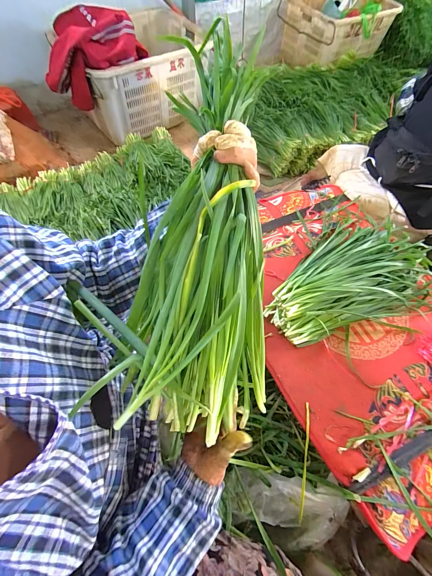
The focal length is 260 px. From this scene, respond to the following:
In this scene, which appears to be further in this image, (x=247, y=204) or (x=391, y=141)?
(x=391, y=141)

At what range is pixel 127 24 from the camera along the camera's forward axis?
1029 mm

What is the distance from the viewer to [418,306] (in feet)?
2.006

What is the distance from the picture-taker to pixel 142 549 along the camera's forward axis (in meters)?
0.260

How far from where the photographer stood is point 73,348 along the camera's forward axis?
272 mm

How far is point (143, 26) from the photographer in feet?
5.100

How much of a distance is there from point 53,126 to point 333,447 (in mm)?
2029

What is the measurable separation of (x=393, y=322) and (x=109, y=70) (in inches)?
57.30

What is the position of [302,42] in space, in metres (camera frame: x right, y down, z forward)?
(0.559, -1.582, 1.654)

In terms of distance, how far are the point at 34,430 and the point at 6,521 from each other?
0.056 meters

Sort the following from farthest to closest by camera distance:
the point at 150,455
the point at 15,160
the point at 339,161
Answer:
1. the point at 15,160
2. the point at 339,161
3. the point at 150,455

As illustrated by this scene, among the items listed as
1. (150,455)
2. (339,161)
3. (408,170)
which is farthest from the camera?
(339,161)

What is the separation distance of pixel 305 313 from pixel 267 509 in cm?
37.0

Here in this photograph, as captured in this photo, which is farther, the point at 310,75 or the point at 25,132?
the point at 310,75

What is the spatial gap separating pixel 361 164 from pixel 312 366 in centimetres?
88.9

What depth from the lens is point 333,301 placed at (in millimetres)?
544

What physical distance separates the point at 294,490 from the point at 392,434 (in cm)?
21.4

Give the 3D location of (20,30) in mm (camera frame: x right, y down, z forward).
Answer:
(-1065, -1406, 1399)

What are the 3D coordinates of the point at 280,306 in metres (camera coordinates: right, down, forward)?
(0.138, 0.039, 0.545)

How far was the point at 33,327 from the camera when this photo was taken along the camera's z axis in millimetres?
238

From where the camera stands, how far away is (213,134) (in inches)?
10.94

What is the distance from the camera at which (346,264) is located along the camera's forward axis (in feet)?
1.921
